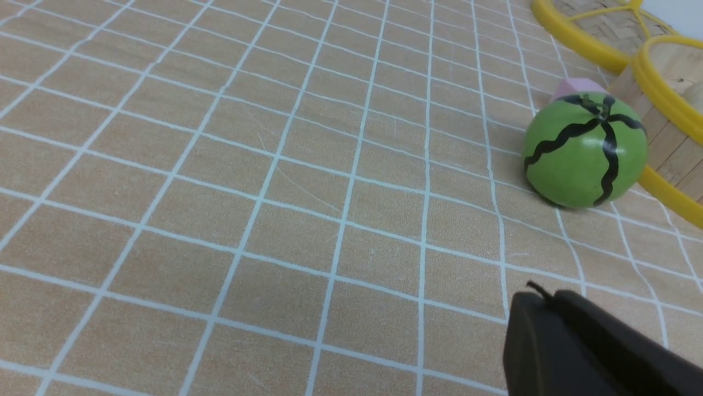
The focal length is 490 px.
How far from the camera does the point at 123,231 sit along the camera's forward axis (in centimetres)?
23.7

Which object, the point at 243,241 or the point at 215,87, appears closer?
the point at 243,241

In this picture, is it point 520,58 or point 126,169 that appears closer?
point 126,169

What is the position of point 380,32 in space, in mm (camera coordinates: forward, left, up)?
(456, -24, 157)

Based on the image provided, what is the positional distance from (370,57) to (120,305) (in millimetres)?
290

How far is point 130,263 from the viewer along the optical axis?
226 mm

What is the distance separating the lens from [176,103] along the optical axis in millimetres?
310

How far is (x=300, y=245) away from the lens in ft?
0.852

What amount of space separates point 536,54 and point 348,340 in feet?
1.351

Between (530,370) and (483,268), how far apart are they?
0.188 metres

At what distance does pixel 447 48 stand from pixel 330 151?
0.717 feet

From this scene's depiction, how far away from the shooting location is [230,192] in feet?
0.891

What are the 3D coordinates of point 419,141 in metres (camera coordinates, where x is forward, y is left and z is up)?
(0.354, -0.047, 0.045)

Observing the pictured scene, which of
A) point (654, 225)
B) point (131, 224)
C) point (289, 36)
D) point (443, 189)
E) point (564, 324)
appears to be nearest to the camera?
point (564, 324)

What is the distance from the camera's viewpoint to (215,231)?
0.251 m

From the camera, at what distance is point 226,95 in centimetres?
32.9

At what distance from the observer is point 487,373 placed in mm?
237

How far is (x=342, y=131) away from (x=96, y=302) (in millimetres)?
185

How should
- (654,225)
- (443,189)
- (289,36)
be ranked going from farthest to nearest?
(289,36)
(654,225)
(443,189)

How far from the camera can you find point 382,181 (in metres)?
0.311

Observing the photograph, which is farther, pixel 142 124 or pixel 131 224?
pixel 142 124

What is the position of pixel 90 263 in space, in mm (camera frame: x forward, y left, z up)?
(221, 117, -26)

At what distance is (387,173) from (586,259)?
13.6cm
